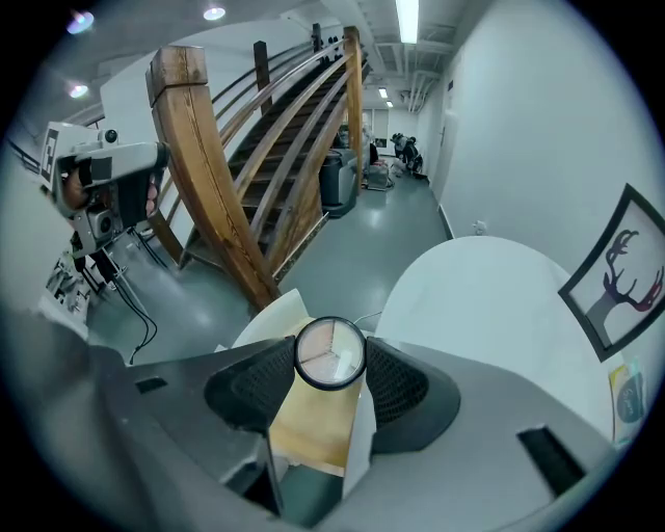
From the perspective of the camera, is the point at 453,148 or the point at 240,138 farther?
the point at 240,138

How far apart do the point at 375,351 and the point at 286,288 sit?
1108 millimetres

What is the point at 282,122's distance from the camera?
0.652 meters

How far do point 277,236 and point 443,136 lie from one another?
9.463 ft

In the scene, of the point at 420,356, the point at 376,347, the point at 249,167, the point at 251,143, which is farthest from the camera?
the point at 251,143

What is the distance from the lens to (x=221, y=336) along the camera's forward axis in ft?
2.789

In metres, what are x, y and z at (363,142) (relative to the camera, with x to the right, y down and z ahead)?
(0.455, -1.762, 1.974)

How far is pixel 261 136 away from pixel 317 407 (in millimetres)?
2476

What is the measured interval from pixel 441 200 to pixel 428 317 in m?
2.351

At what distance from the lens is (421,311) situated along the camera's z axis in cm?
14.0

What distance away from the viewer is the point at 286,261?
1.181 m

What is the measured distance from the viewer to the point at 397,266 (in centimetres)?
122.6

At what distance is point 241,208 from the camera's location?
553mm

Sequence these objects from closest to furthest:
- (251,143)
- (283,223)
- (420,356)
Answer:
(420,356), (283,223), (251,143)

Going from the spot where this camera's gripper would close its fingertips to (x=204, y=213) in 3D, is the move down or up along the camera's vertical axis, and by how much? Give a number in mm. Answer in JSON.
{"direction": "up", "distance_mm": 213}

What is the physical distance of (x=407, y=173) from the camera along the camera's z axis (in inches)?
128.82

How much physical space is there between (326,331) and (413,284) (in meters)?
0.116

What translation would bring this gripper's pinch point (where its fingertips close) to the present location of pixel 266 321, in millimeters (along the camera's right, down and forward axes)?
(-90, 35, 108)

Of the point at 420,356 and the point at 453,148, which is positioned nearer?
the point at 420,356

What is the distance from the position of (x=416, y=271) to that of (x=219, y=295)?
134.9cm

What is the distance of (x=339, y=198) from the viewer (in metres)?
1.649

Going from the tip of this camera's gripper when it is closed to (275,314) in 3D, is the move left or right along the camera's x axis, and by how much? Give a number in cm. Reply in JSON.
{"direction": "left", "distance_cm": 7.9}

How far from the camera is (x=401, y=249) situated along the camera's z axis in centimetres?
136.6

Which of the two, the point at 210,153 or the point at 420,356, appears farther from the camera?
the point at 210,153

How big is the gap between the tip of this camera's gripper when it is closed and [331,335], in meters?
0.010

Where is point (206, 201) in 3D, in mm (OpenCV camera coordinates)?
(-408, -197, 409)

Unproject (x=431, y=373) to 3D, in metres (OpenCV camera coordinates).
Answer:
(0.038, 0.043, 0.047)
